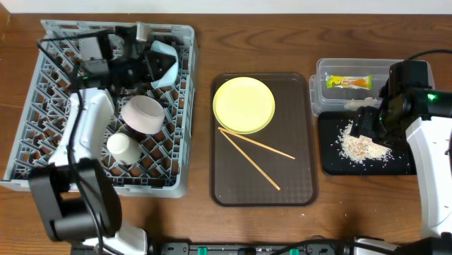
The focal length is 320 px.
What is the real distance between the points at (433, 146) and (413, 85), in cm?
14.6
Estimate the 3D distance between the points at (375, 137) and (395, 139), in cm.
4.1
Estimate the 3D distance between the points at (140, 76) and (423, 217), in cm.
58.1
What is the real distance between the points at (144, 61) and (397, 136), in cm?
53.7
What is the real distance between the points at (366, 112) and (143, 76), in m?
0.49
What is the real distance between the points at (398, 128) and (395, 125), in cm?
0.8
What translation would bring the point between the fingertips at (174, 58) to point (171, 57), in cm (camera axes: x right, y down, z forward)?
-0.6, 0.0, -1.5
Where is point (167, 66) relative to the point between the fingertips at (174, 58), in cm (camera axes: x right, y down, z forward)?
-1.3, 2.5, -2.3
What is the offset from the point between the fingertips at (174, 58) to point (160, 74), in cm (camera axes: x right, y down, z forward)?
-2.5, 4.7, -4.6
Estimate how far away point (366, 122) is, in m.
0.68
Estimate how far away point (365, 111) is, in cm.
68.0
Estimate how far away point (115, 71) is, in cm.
67.1
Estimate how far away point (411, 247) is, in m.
0.43
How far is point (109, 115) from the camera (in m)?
0.57
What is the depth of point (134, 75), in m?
0.70
